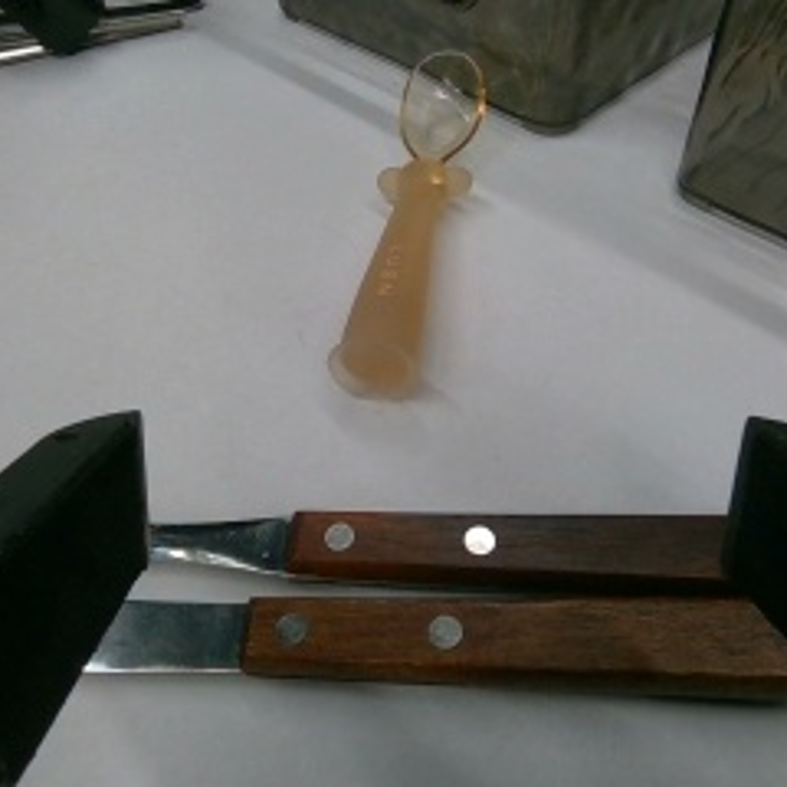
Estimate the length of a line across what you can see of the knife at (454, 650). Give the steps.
True size: about 1.4 cm
Endpoints: (453, 683), (457, 598)
Apparent size = sqrt((457 - 453)^2 + (683 - 598)^2) = 85 px
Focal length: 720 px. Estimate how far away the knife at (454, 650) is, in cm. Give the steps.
Depth = focal length * true size / apparent size = 720 * 1.4 / 85 = 11.9 cm
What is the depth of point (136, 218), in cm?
22.1
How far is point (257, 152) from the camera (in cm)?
23.6
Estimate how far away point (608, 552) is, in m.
0.130
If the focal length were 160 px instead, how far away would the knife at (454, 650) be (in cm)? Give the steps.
Depth = focal length * true size / apparent size = 160 * 1.4 / 85 = 2.6 cm
